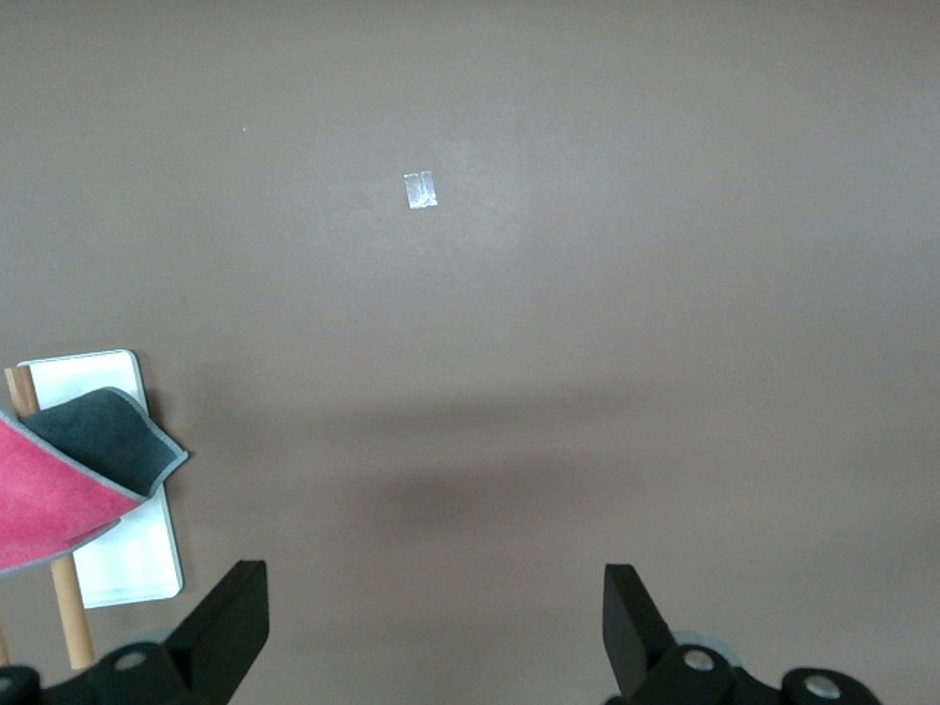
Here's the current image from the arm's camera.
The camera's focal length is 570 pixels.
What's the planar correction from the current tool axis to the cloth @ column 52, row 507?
31cm left / 7cm down
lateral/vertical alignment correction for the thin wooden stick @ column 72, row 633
31cm left / 18cm down
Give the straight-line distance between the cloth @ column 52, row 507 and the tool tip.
40cm
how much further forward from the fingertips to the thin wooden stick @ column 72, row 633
26cm
